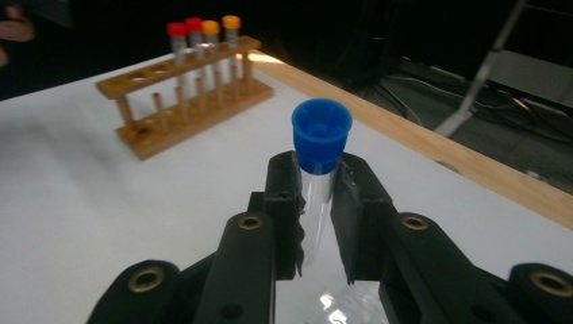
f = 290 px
Query: If the red cap at x=176, y=27's image x-coordinate (increasing rightward) were mistakenly reported using the blue cap at x=320, y=116's, would the value be too large or too small? Format: JSON
Result: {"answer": "too large"}
Query: Tapping the blue cap at x=320, y=116 on its left side as the camera sees it: will that move the blue cap at x=320, y=116 away from the red cap at x=176, y=27? Format: JSON
Result: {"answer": "yes"}
